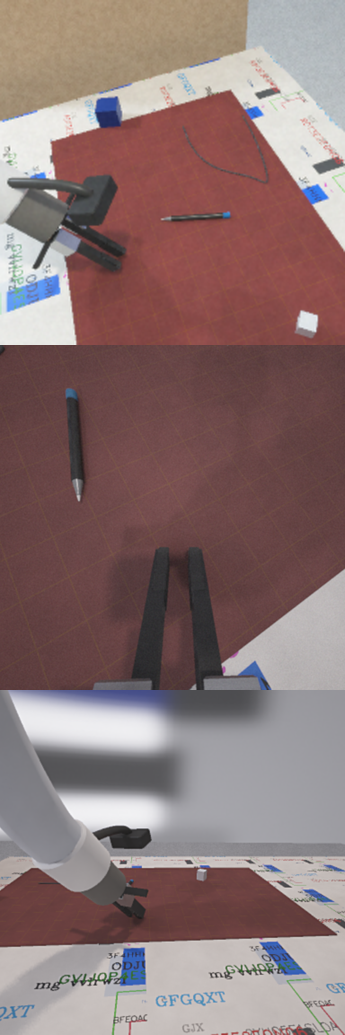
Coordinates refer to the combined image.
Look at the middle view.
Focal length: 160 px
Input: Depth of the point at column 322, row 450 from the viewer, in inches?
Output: Approximately 6.4 inches.
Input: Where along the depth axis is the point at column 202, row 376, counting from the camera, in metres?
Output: About 0.182 metres.
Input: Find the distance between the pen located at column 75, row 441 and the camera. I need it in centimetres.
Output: About 14.8 centimetres from the camera.
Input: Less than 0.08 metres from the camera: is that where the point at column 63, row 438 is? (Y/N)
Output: N
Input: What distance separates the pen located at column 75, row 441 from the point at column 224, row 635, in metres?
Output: I get 0.200 metres.
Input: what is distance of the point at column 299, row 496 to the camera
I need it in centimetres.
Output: Close to 14.9 centimetres.
